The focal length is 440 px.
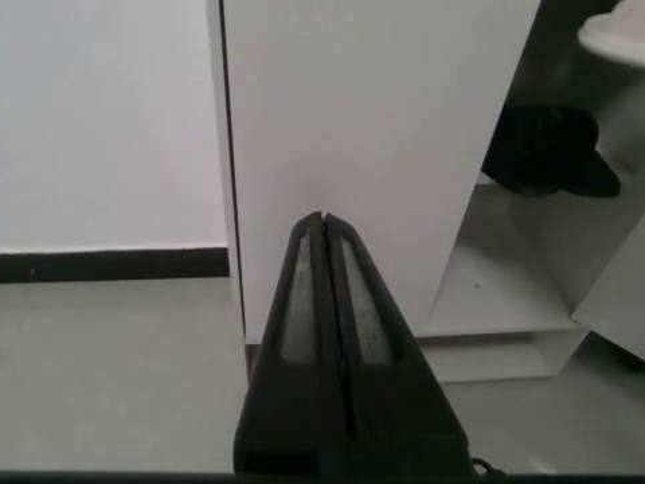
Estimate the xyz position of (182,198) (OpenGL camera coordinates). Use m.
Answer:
(-0.233, 0.073, -0.715)

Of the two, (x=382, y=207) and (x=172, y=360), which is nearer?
(x=382, y=207)

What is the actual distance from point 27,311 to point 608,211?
0.92 meters

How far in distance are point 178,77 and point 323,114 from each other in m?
0.32

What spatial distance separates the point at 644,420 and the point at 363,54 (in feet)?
2.40

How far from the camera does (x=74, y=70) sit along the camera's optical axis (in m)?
0.56

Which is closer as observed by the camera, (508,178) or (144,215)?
(508,178)

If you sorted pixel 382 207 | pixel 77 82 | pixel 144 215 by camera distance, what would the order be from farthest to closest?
pixel 144 215 → pixel 77 82 → pixel 382 207

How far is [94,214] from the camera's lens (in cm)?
71.1

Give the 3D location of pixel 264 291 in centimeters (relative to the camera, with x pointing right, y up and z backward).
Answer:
(-6.7, -5.5, -49.8)

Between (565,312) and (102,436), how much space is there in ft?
2.28

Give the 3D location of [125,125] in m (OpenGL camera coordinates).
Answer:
(-0.286, 0.169, -0.620)

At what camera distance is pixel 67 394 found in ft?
2.13

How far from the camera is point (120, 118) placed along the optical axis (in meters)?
0.61

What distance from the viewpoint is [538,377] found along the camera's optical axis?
0.75 m

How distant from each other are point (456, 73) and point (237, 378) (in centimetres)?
53.5

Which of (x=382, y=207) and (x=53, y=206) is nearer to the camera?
(x=382, y=207)

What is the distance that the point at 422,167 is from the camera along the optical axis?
426 mm

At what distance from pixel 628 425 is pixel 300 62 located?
2.431 ft

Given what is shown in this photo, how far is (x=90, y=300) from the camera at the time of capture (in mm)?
765

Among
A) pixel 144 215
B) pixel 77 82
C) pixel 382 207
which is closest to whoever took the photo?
pixel 382 207

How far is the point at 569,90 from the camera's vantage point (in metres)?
0.66

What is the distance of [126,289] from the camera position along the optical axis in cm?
78.7
